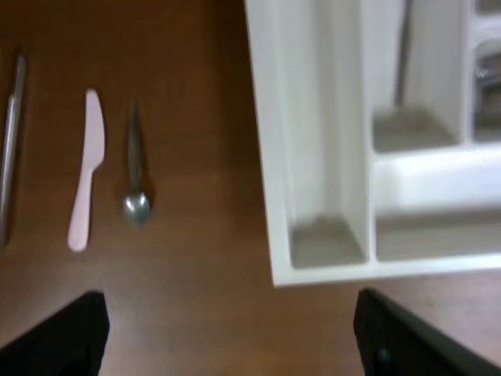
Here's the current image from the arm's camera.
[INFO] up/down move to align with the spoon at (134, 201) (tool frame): Down by 0.110 m
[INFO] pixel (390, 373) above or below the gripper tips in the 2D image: Below
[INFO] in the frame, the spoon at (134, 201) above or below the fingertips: Above
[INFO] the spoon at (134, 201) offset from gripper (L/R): Left by 0.109 m
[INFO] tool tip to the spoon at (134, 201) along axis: 0.260 m
